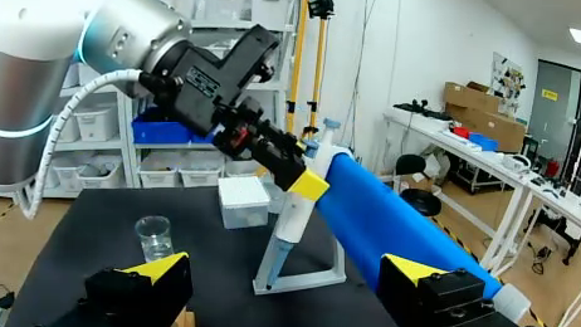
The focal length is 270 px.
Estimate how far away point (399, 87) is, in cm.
265.4
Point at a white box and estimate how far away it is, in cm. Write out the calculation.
Position in the image: (244, 196)
Edge pixels: (220, 204), (269, 200)
Size in the image = √((269 - 220)² + (204 - 200)²) = 49 px
Actual size ≈ 10.6 cm
Depth = focal length × actual size / size in the image = 270 × 10.6 / 49 = 58.4 cm
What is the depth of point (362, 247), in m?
0.205
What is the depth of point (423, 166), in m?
1.753
